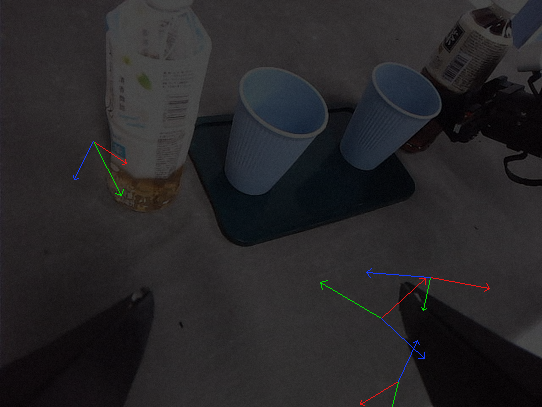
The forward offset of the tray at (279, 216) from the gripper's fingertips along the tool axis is 0.264 meters.
